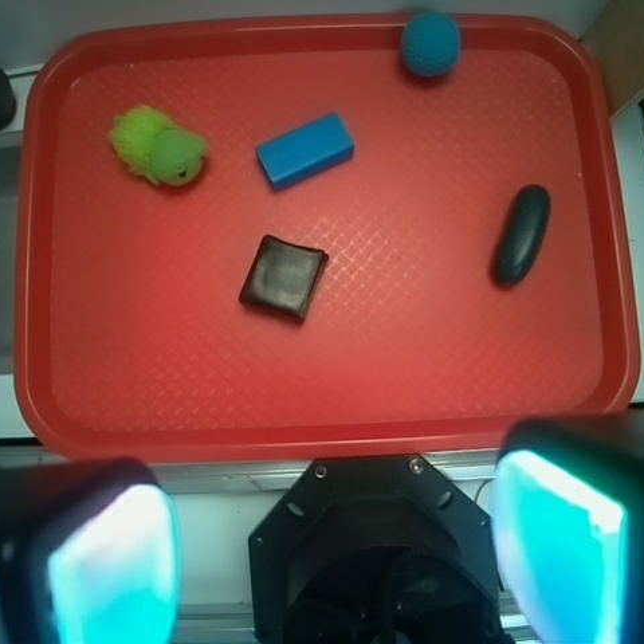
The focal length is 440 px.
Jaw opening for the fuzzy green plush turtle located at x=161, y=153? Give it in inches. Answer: 1.5
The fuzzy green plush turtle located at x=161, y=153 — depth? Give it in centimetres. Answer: 26.5
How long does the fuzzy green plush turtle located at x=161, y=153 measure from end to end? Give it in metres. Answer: 0.061
